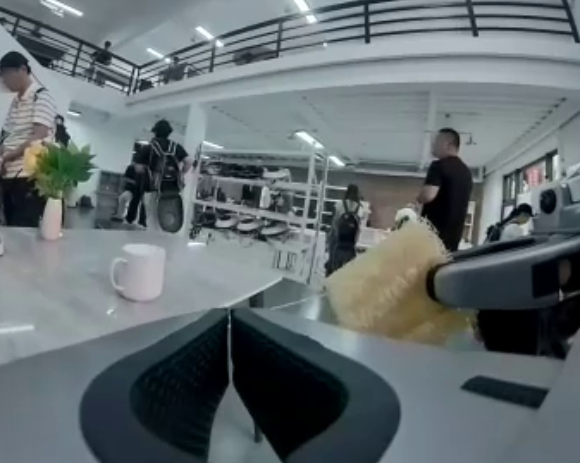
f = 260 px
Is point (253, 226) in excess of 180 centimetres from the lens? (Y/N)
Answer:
Y
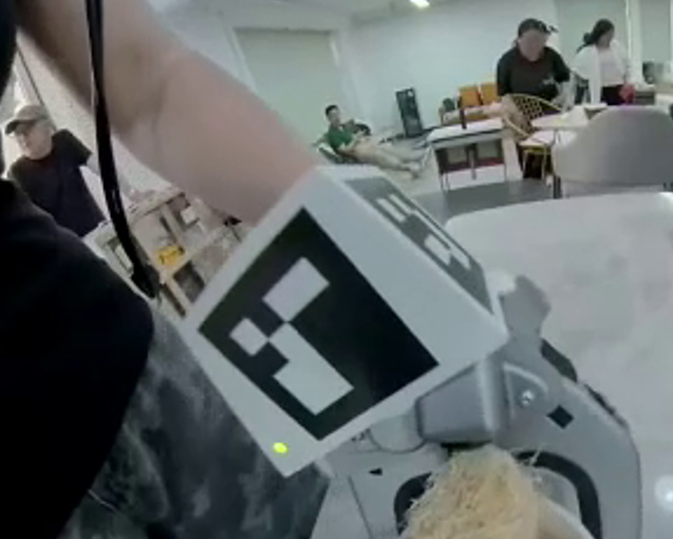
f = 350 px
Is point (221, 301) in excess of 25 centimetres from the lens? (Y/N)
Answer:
N
